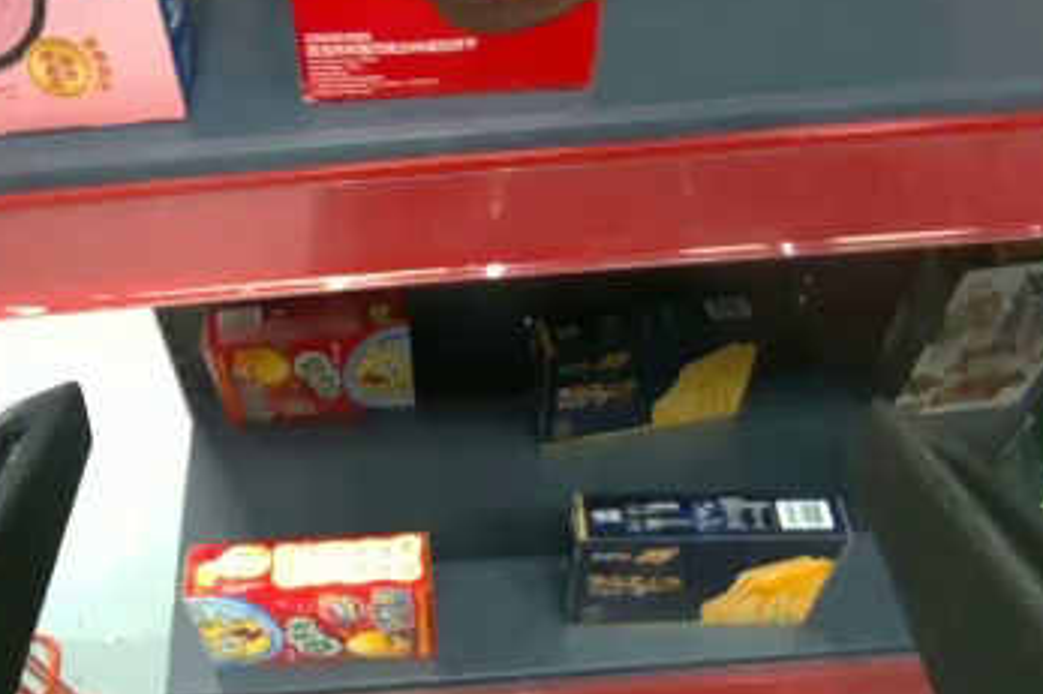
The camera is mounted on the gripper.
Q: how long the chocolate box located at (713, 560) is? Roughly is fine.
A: Around 16 cm long.
